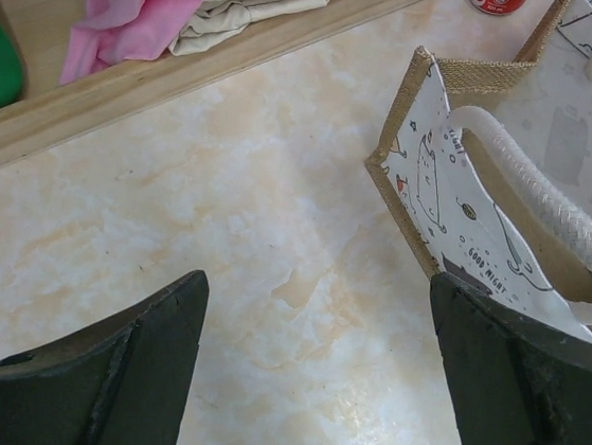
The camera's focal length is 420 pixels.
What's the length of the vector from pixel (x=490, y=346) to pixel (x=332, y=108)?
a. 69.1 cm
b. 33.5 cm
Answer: b
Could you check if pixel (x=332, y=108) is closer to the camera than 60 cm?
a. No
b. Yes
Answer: b
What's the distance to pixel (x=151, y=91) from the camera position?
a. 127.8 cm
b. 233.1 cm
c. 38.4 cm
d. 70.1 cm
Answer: c
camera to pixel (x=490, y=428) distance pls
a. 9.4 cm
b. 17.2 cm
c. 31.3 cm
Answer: a
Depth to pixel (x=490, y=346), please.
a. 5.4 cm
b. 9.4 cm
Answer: b
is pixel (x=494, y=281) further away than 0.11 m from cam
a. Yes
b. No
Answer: a
